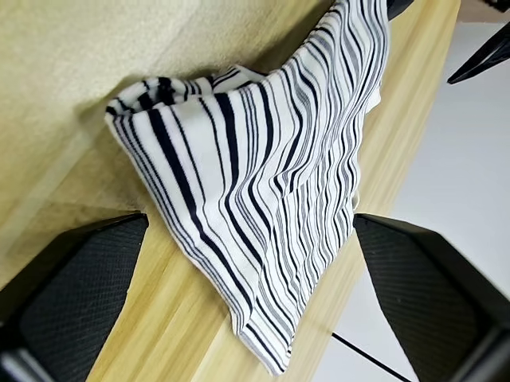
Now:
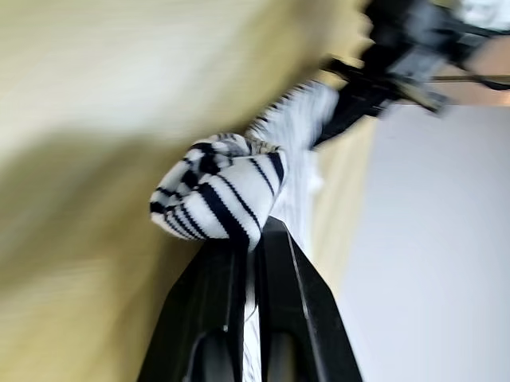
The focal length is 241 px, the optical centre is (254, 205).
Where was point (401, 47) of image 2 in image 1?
out of view
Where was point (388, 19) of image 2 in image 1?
out of view
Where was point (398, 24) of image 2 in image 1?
out of view
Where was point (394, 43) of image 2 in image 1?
out of view
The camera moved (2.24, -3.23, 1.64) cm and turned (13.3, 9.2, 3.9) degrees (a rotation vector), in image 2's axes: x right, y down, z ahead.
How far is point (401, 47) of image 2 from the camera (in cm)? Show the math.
Match in image 1: out of view, so can't triangulate
Estimated depth ≈ 19.1 cm
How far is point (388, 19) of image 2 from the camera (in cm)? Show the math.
Match in image 1: out of view, so can't triangulate
Estimated depth ≈ 18.3 cm
